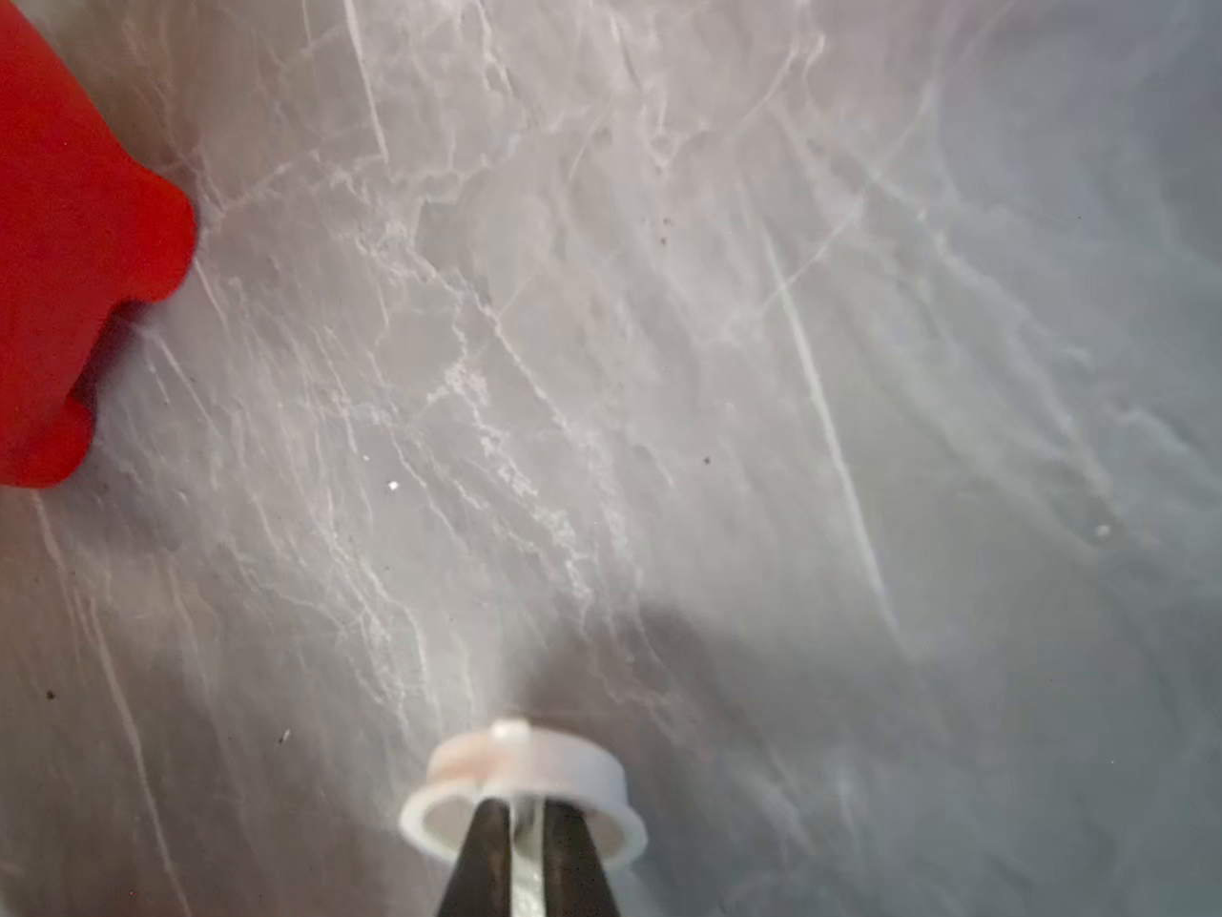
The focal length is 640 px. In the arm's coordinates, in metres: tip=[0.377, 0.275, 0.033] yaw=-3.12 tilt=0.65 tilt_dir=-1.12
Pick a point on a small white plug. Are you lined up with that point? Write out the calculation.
Small white plug: pixel (527, 782)
Where the gripper would land if lowered vertically: (532, 834)
Error right in the image ≈ -0.001 m
Error up in the image ≈ 0.006 m
Image right, in the arm's axes = (cos(yaw), sin(yaw)) = (cos(-3.12), sin(-3.12)) = (-1.000, -0.022)
Image up, in the arm's axes = (-sin(yaw), cos(yaw)) = (0.022, -1.000)
Move = error right · image right + error up · image up = -0.001 · (-1.000, -0.022) + 0.006 · (0.022, -1.000) = (0.001, -0.006) m
Target = tip + move = (0.377, 0.275) + (0.001, -0.006) = (0.378, 0.269) m
Distance to move = √(0.001² + (-0.006)²) = 0.006 m
Lined up (within 0.02 m)? 0.006 < 0.02, so yes
